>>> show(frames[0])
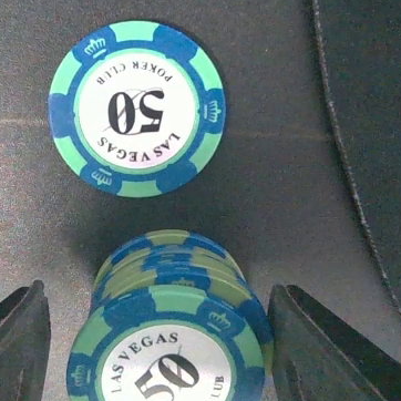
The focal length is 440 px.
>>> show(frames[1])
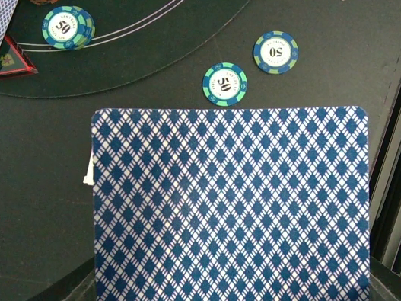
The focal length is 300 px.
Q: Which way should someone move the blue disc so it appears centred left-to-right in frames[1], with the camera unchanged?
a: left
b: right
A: a: left
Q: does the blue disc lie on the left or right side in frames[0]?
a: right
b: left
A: b: left
